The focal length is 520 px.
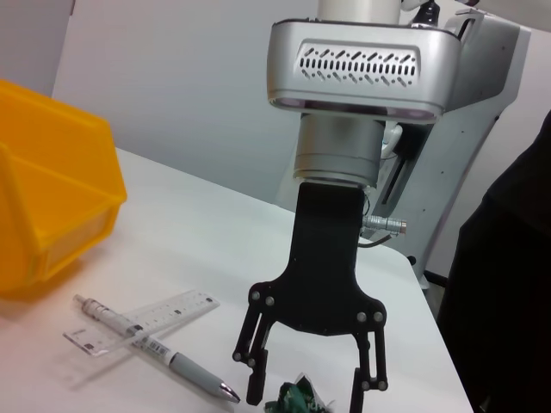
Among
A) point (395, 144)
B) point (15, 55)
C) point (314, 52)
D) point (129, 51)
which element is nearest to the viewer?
point (314, 52)

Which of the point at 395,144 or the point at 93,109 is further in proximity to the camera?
the point at 395,144

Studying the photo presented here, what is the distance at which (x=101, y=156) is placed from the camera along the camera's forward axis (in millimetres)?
463

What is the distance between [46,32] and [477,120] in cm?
154.0

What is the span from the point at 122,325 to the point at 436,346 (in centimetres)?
33.6

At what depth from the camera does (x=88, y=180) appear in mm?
469

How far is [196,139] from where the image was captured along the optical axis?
86.2 centimetres

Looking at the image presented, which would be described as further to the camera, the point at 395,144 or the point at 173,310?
the point at 395,144

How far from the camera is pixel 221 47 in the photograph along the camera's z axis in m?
0.81

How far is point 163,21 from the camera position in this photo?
2.577 feet

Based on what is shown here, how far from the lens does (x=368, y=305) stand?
0.31 metres

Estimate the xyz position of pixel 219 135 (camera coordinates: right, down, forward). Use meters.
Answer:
(-0.083, -0.121, 0.866)

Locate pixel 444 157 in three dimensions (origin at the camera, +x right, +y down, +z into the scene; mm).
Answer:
(635, -186, 1909)

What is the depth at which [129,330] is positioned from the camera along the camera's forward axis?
0.38 meters

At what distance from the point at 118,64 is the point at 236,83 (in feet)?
0.59

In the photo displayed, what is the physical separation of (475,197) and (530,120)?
1.397 feet

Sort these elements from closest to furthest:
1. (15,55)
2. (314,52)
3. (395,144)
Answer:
(314,52) < (15,55) < (395,144)

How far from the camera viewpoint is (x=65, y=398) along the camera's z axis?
0.32 metres

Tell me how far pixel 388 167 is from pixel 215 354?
5.326 ft

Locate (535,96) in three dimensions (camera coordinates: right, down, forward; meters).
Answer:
(1.193, -0.502, 2.377)

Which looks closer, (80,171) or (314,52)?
(314,52)

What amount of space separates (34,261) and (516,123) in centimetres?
247.9

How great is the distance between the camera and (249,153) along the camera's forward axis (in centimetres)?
89.0
